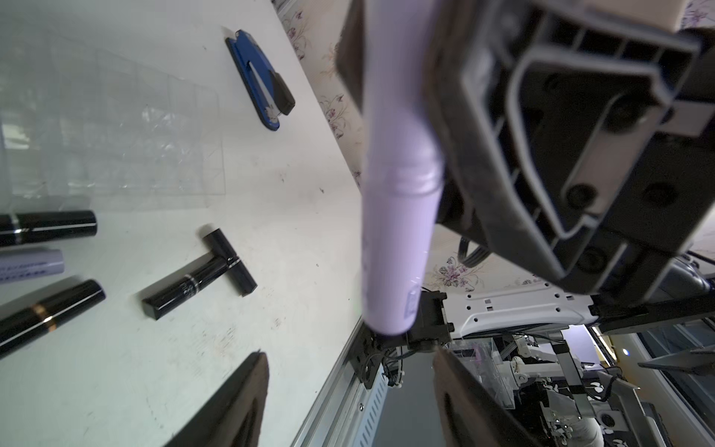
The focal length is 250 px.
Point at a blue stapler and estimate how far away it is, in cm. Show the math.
Location: (269, 92)
Edges: (245, 86), (275, 71)
Size in pixels = √((275 − 245)² + (86 − 71)²) = 34 px
Physical size ≈ 5.9 cm
Depth = focal length × physical size ÷ size in pixels = 250 × 5.9 ÷ 34 = 43.4 cm
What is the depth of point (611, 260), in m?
0.075
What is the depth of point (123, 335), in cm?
20.1
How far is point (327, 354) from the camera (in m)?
0.377
